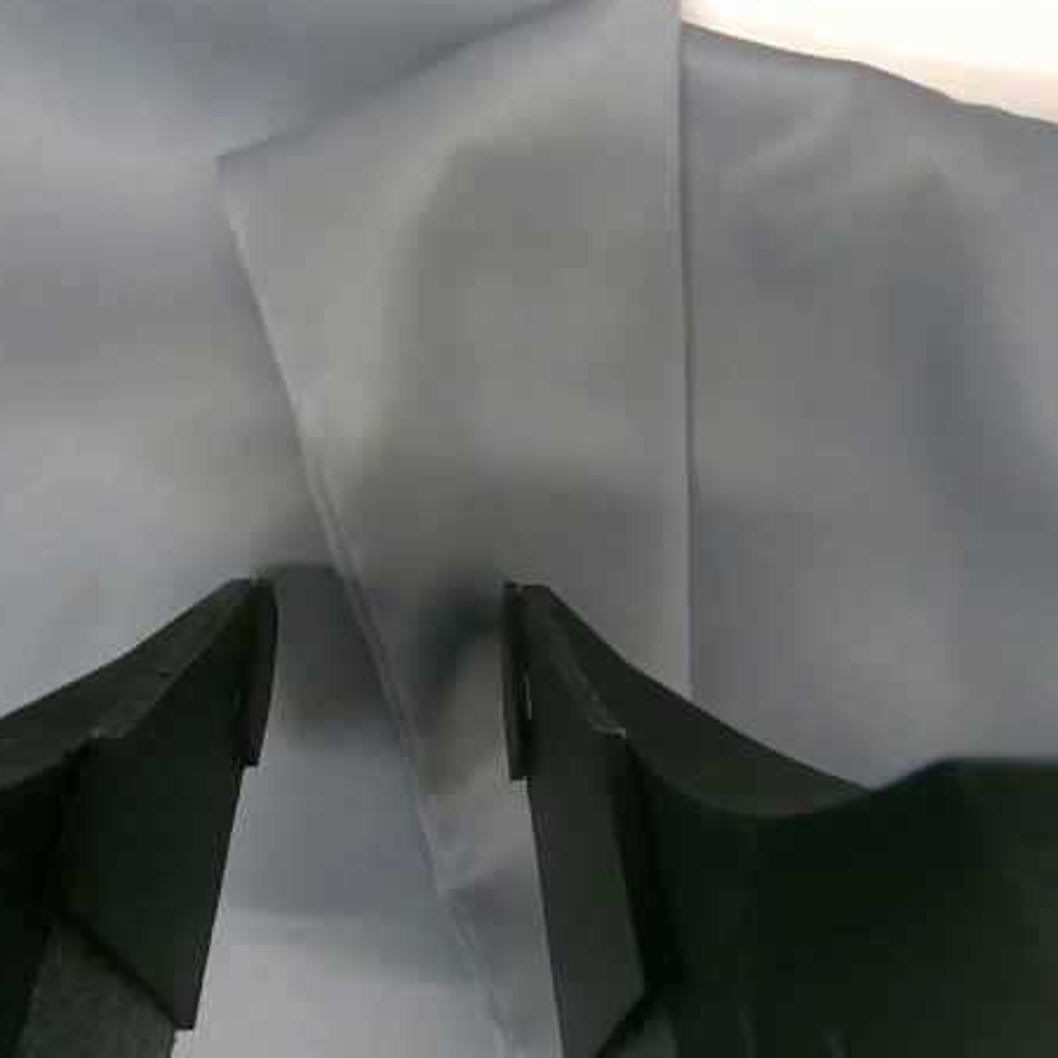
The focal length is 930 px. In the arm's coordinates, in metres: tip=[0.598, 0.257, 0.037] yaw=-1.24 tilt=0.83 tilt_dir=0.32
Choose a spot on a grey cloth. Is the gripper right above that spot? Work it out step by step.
Grey cloth: at (109, 271)
Spot straight below the gripper: (386, 597)
Offset right in the picture ≈ -0.049 m
Offset up in the picture ≈ 0.056 m
Picture right, in the arm's axes = (cos(yaw), sin(yaw)) = (cos(-1.24), sin(-1.24)) = (0.325, -0.946)
Picture up, in the arm's axes = (-sin(yaw), cos(yaw)) = (0.946, 0.325)
Move = offset right × picture right + offset up × picture up = -0.049 × (0.325, -0.946) + 0.056 × (0.946, 0.325) = (0.037, 0.065) m
New position = tip + move = (0.598, 0.257) + (0.037, 0.065) = (0.635, 0.322) m
Length of the move = √(0.037² + 0.065²) = 0.075 m
Lined up (within 0.02 m)? 0.075 ≥ 0.02, so no
